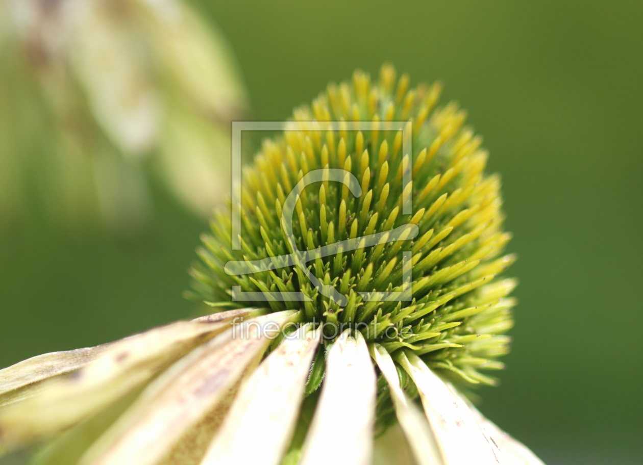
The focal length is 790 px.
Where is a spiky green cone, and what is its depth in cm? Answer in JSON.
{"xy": [333, 214], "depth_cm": 7.6}
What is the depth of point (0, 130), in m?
0.102
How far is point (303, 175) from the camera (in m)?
0.079
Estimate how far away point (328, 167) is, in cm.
7.9
